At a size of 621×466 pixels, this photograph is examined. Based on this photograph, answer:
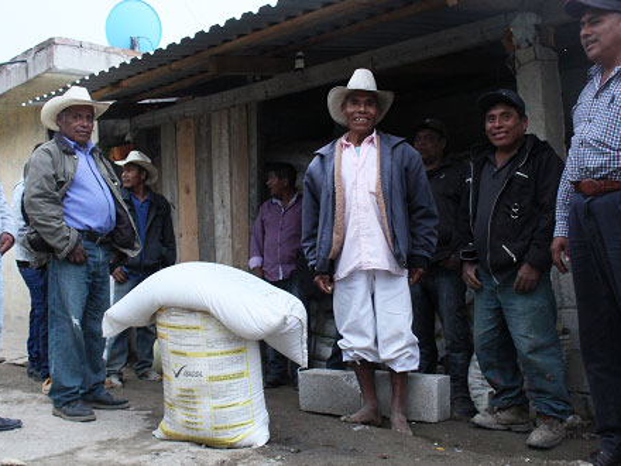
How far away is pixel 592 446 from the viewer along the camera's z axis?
4.02 metres

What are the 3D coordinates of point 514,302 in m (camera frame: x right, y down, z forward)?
(1.17, 0.40, 4.06)

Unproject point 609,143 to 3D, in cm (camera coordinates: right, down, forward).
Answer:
(132, -40, 312)

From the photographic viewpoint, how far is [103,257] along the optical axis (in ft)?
15.2

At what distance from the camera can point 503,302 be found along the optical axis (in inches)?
162

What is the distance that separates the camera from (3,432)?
4.16 m

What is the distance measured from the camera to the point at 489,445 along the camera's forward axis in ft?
13.4

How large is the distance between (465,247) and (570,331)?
3.10 ft

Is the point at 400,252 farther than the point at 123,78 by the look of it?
No

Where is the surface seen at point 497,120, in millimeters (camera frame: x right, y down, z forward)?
(1097, -658, 4142)

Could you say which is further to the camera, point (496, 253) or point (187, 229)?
point (187, 229)

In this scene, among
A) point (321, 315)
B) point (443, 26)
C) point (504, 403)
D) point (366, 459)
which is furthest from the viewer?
point (321, 315)

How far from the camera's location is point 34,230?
4.39 meters

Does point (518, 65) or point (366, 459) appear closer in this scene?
point (366, 459)

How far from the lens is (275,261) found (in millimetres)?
6109

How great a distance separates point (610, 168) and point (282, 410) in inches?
110

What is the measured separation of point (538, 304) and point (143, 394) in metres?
3.13

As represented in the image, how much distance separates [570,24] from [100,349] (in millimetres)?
4221

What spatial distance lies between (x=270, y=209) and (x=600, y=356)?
3497mm

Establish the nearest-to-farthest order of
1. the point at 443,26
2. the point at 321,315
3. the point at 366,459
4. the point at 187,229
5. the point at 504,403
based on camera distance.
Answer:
the point at 366,459
the point at 504,403
the point at 443,26
the point at 321,315
the point at 187,229

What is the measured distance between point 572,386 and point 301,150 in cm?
328

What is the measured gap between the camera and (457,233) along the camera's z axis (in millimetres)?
4686

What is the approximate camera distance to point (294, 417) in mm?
4615
